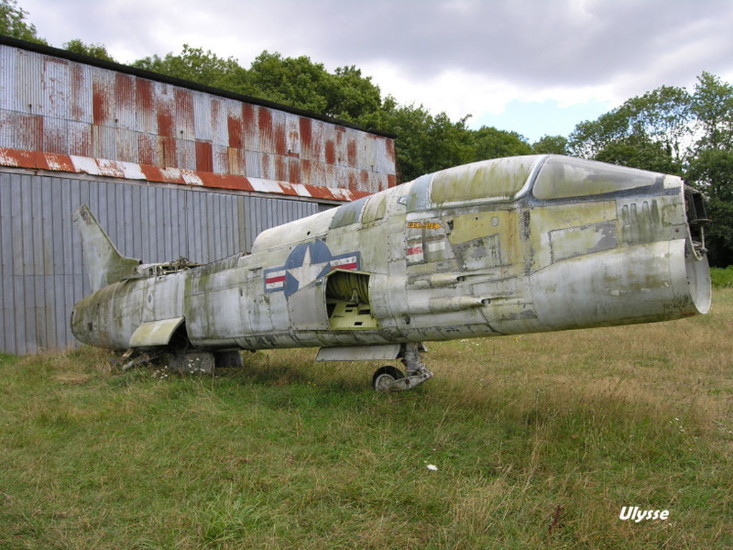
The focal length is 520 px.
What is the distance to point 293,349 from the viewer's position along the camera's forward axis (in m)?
13.2

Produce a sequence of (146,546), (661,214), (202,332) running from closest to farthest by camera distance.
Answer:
(146,546) → (661,214) → (202,332)

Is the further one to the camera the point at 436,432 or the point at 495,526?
the point at 436,432

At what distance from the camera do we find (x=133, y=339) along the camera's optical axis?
418 inches

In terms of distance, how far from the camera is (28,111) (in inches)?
565

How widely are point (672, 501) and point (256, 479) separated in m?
3.59

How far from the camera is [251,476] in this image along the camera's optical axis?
4.94m

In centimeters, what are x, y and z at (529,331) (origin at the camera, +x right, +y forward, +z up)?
(184, 586, -64)

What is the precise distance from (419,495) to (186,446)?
2.90 metres

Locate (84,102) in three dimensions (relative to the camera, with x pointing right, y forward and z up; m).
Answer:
(-8.30, 15.25, 5.06)

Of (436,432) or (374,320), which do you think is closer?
(436,432)

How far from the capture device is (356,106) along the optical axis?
3791cm

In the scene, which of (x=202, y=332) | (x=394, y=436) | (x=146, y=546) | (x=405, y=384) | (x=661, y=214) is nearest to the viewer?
(x=146, y=546)

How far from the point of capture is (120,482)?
194 inches

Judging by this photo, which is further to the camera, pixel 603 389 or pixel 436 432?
pixel 603 389

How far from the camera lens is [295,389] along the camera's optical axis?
8312 millimetres

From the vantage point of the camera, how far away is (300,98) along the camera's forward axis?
1438 inches

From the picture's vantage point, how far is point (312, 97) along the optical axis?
36.4 meters

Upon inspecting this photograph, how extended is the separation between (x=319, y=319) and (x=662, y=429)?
14.5 ft

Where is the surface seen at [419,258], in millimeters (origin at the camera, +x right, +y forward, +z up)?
(669, 6512, 211)

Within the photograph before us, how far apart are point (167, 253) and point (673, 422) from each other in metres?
14.6

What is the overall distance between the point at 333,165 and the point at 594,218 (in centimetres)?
1651

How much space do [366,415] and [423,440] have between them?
3.53 ft
